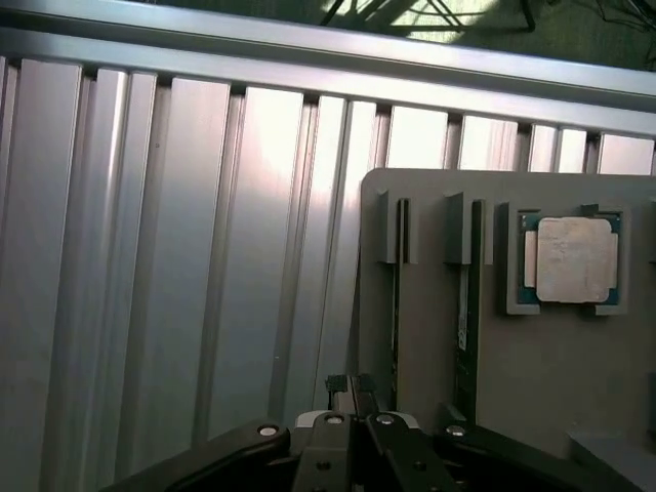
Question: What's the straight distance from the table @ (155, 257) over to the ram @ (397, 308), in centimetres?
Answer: 13.1

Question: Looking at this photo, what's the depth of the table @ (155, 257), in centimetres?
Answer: 21.7

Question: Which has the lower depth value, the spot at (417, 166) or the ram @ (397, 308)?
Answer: ram @ (397, 308)

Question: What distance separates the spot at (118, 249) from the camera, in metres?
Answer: 0.217

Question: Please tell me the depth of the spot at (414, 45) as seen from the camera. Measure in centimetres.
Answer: 22.3

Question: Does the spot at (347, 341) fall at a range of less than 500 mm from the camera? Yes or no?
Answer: yes

